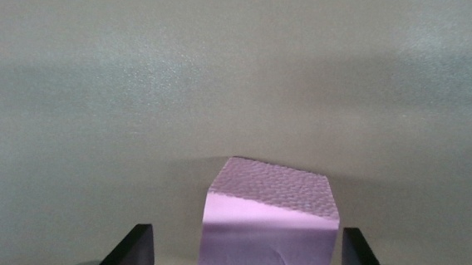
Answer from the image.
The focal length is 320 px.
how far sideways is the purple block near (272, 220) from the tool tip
1.2 centimetres to the right
